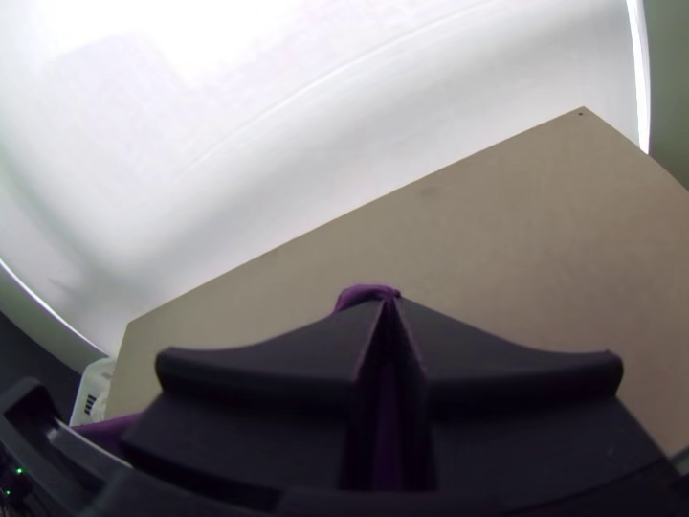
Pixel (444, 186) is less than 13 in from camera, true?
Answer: no
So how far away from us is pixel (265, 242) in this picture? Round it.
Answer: 67 cm.
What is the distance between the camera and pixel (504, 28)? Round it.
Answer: Around 38 cm.
